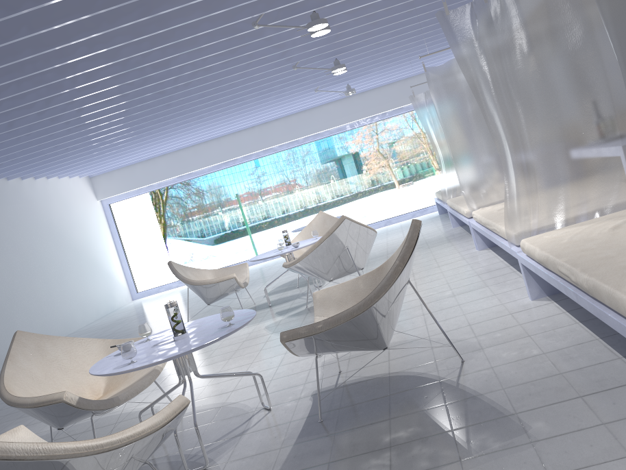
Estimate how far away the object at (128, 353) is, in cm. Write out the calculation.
Edges: (125, 342), (132, 362)
Physical size ~ 9.7 cm
Size in the image = sqrt((132 - 125)**2 + (362 - 342)**2) = 21 px
Focal length ~ 610 px
Distance from the camera = focal length * physical size / size in the image = 610 * 9.7 / 21 = 281.8 cm
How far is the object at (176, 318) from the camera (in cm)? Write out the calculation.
Edges: (168, 302), (178, 339)
Physical size ~ 19.0 cm
Size in the image = sqrt((178 - 168)**2 + (339 - 302)**2) = 38 px
Distance from the camera = focal length * physical size / size in the image = 610 * 19.0 / 38 = 305.0 cm
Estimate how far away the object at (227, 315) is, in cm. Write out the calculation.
Edges: (229, 306), (229, 325)
Physical size ~ 9.3 cm
Size in the image = 325 - 306 = 19 px
Distance from the camera = focal length * physical size / size in the image = 610 * 9.3 / 19 = 298.6 cm
